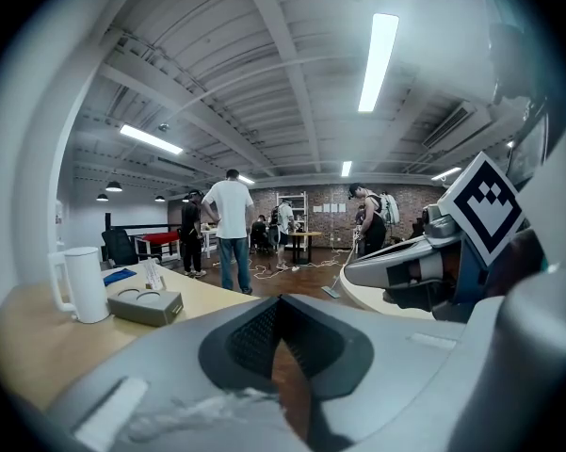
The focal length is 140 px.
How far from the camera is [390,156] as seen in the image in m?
3.308

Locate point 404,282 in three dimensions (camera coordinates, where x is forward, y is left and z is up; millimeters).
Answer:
(104, -113, -52)

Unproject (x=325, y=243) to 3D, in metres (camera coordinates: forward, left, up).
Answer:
(4.911, -1.505, -0.619)

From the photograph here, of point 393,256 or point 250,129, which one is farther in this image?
point 250,129

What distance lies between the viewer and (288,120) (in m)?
2.355

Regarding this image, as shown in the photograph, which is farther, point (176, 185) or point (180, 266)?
point (176, 185)

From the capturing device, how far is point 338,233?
15.797ft

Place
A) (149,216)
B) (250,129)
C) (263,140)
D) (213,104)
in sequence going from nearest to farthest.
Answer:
(213,104) → (250,129) → (263,140) → (149,216)

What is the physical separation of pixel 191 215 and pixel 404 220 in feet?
20.151

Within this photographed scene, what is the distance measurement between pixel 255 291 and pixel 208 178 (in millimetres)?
4459

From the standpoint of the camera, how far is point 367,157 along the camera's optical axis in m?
3.625

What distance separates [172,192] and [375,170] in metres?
7.835

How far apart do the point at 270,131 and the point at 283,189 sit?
2.577 m

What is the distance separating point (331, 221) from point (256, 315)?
5097 millimetres

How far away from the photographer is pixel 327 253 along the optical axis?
13.684 ft

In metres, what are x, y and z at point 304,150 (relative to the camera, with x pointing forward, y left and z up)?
(3.522, -0.585, 2.034)

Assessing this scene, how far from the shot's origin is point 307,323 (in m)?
0.074

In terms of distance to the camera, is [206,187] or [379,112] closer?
[379,112]

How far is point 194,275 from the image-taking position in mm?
2325

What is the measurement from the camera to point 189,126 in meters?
2.218

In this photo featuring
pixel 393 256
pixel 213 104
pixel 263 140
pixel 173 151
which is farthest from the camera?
pixel 263 140

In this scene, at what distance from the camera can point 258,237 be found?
424.9 cm

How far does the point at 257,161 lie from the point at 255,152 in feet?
0.853
